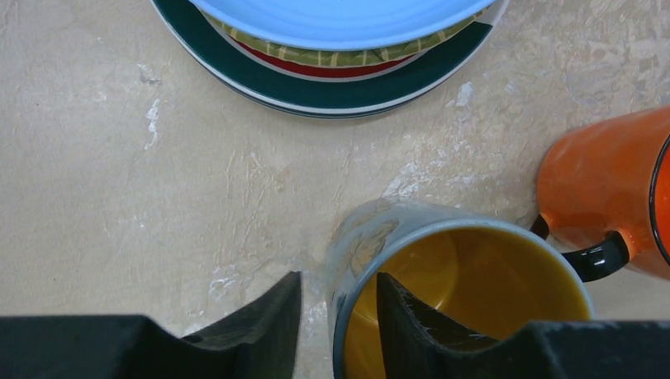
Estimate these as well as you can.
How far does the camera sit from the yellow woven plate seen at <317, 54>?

0.149 m

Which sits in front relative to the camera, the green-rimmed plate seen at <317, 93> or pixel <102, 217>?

The green-rimmed plate seen at <317, 93>

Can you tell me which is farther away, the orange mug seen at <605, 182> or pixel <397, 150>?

Pixel <397, 150>

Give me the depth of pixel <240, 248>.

0.216 m

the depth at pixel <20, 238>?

0.209 m

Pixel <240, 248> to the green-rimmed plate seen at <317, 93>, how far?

0.103 m

